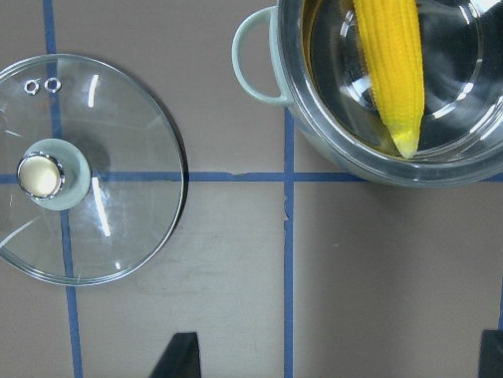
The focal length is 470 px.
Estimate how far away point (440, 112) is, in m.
0.438
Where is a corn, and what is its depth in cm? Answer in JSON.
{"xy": [392, 63], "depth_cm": 37.8}
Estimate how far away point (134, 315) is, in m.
0.519
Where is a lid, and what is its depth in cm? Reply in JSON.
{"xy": [79, 183], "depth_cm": 45.5}
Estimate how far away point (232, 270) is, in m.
0.510
